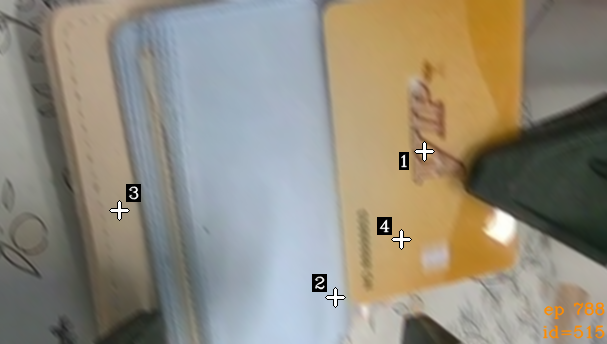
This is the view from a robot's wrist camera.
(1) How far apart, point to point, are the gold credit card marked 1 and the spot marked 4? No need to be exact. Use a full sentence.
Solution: Measured in 3D, the distance from the gold credit card marked 1 to the spot marked 4 is 26 millimetres.
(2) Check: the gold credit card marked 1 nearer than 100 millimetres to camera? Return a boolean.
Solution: false
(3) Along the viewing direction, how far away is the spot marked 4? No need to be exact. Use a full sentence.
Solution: The spot marked 4 has a depth from the camera of 196 millimetres.
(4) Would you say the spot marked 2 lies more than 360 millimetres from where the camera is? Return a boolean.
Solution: false
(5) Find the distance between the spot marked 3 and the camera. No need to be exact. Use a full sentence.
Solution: Relative to the camera, the spot marked 3 sits at a depth of 138 millimetres.
